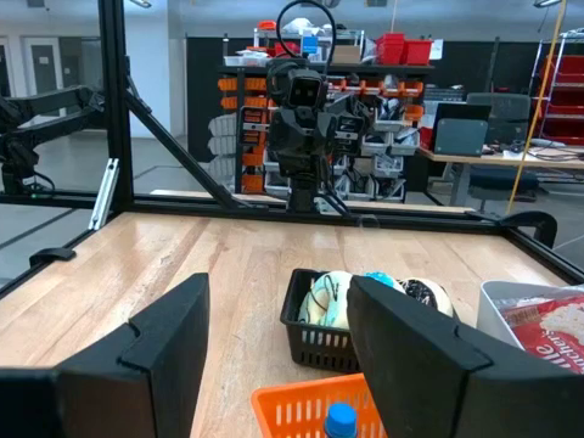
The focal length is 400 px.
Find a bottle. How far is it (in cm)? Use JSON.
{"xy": [341, 414], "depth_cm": 21.8}
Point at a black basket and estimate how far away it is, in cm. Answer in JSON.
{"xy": [323, 351], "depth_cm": 33.4}
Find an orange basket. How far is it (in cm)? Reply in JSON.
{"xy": [290, 405], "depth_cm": 25.1}
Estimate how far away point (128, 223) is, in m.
0.711
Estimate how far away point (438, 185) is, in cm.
334.4
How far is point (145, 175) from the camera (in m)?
3.830
